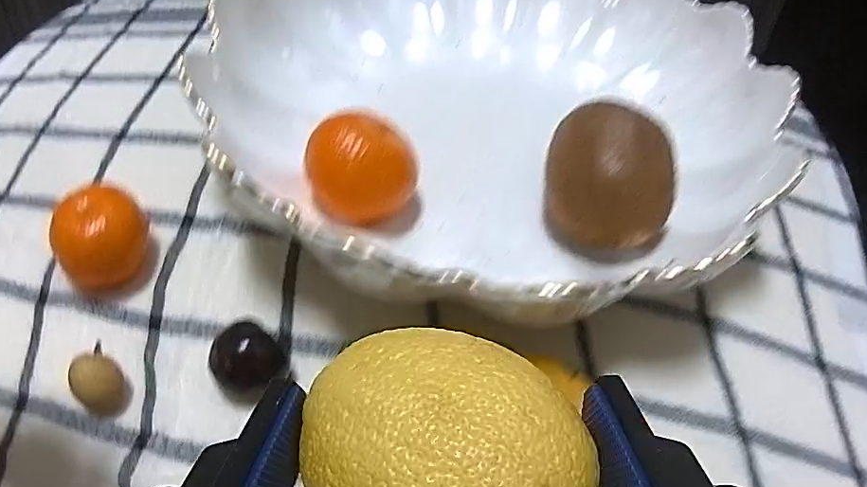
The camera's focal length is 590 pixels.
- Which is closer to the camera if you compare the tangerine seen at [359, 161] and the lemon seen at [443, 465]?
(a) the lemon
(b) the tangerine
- a
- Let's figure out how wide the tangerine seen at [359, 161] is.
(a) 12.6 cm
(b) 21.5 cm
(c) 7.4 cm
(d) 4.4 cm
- d
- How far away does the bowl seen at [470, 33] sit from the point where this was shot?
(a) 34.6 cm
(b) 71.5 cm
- a
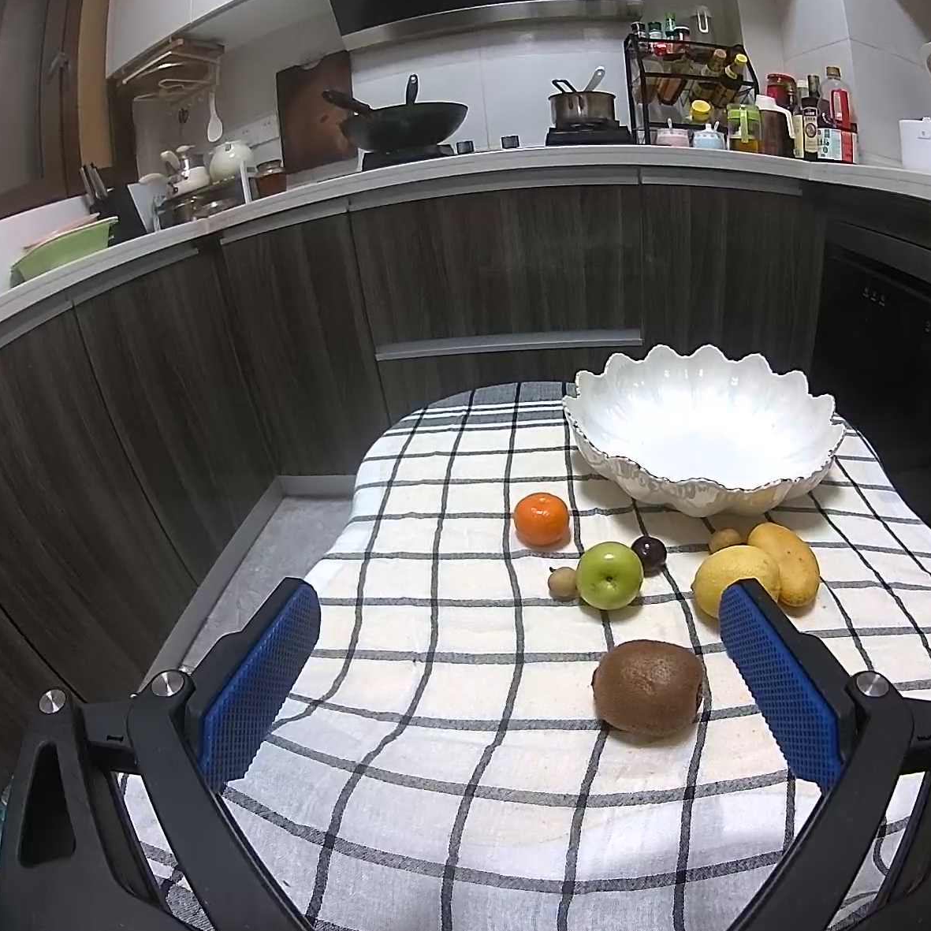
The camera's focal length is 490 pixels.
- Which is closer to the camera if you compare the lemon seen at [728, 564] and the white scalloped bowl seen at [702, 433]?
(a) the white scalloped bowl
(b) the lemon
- b
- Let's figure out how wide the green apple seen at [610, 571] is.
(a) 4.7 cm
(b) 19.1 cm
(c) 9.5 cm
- a
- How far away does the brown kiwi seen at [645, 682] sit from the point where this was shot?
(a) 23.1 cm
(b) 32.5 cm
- a
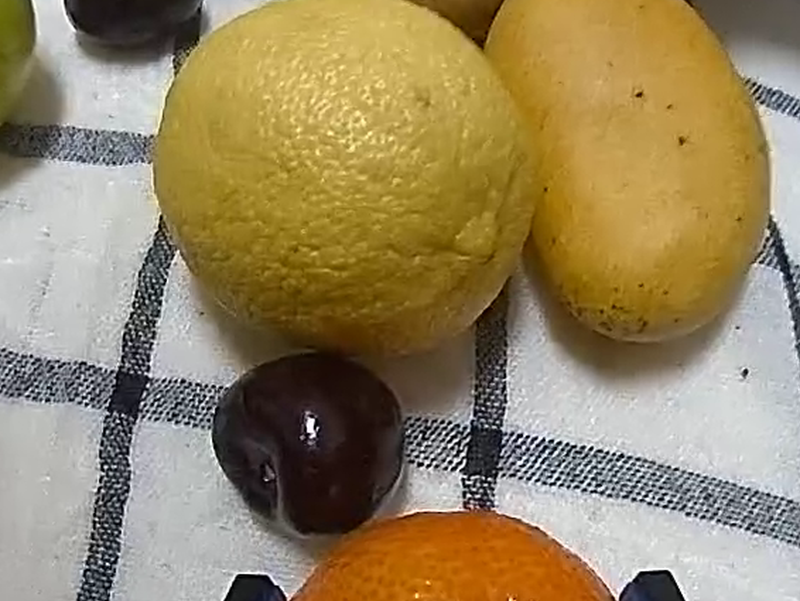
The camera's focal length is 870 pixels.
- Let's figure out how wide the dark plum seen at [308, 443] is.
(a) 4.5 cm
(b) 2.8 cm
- b
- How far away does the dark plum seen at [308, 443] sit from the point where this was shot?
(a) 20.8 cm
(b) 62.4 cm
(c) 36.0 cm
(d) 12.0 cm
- d
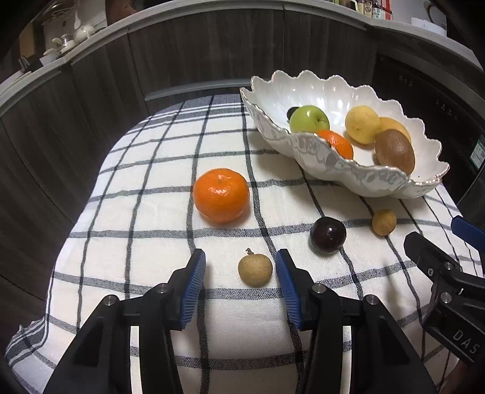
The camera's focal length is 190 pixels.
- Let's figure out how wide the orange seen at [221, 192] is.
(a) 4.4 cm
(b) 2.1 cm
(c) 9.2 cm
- a
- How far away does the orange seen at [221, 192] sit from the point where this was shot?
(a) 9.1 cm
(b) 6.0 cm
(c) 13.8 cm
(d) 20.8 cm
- c
